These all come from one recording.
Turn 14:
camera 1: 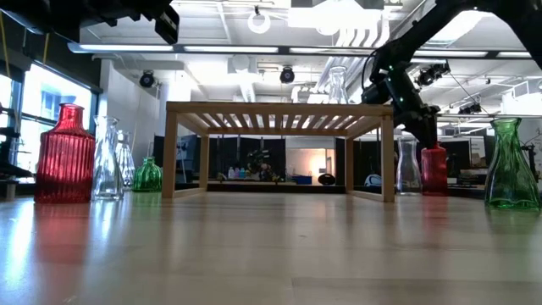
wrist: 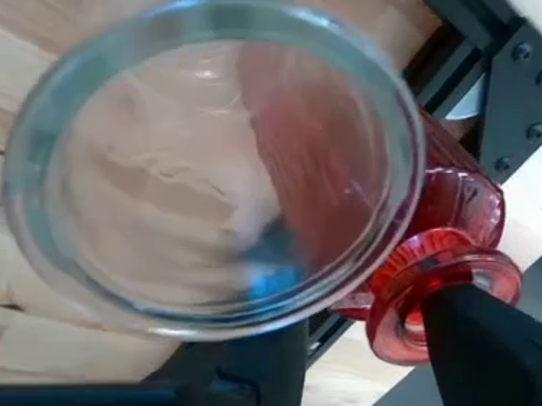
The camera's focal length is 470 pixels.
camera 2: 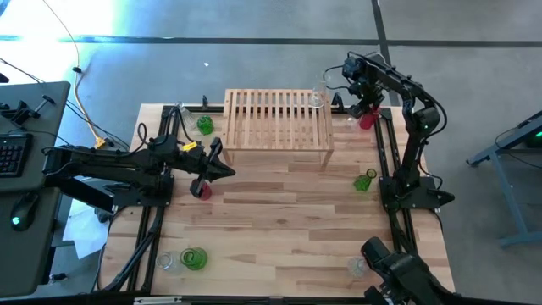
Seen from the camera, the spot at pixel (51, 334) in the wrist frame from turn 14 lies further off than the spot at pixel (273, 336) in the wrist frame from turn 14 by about 0.19m.
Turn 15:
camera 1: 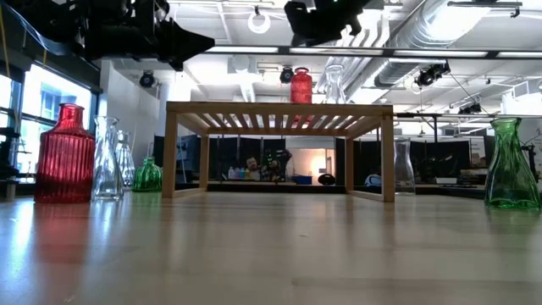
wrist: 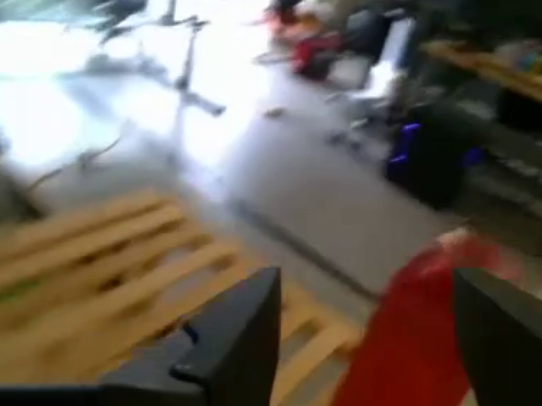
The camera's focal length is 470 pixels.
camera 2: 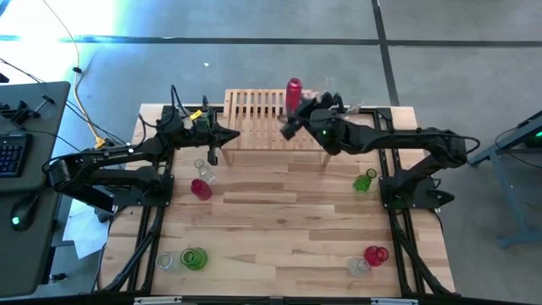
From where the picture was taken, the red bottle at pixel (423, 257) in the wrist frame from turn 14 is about 0.10m away.
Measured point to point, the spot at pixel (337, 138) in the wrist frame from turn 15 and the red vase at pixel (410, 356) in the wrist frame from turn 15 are 3.16m apart.
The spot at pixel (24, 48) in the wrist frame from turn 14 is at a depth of 0.18m.
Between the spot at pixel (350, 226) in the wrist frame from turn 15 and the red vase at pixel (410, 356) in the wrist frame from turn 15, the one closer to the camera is the red vase at pixel (410, 356) in the wrist frame from turn 15.
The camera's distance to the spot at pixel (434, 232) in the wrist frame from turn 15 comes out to 2.52m.
